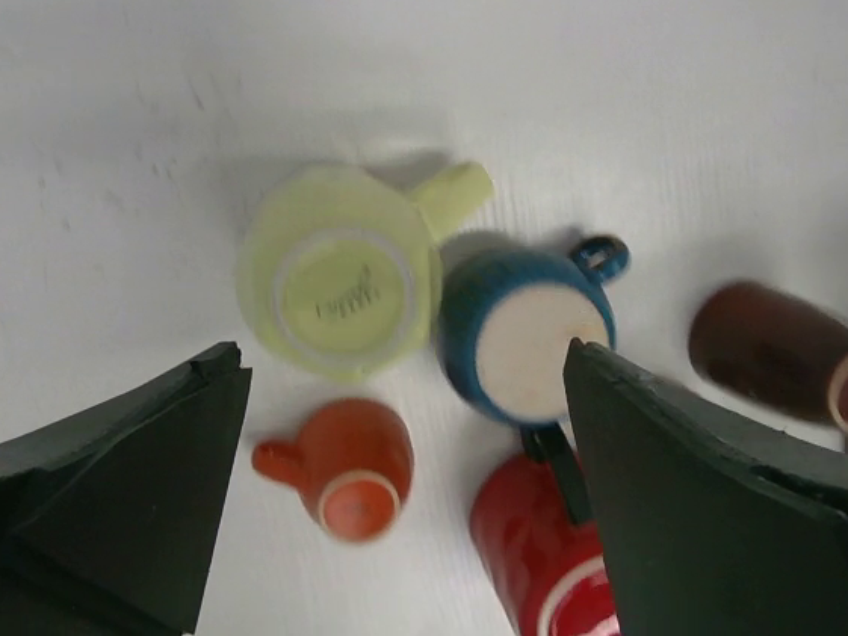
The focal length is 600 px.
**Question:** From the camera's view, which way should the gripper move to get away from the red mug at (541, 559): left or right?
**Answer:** left

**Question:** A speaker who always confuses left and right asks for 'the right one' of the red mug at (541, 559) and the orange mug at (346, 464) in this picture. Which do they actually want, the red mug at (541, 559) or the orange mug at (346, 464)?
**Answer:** the orange mug

